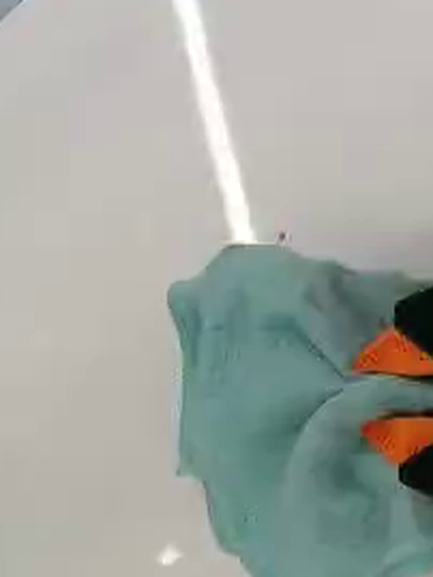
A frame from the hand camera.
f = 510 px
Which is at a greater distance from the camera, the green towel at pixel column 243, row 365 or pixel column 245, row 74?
pixel column 245, row 74
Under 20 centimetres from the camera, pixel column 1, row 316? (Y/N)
N
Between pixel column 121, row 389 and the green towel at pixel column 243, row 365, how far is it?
17.7 centimetres
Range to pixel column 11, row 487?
37.2 centimetres
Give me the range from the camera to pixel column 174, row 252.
32.7 centimetres
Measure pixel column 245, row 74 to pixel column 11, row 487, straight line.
31.4 centimetres
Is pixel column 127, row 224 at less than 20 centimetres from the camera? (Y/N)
N
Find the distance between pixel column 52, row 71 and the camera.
40.8 centimetres
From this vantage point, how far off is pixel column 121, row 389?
33.2 centimetres
